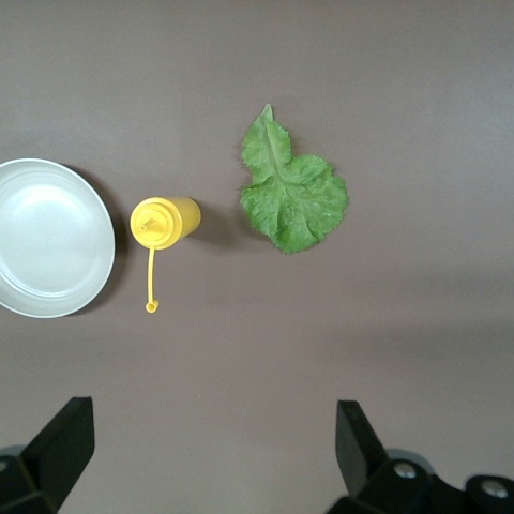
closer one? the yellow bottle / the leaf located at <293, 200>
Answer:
the yellow bottle
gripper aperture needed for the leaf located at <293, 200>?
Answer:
102 millimetres
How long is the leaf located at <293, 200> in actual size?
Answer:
144 millimetres
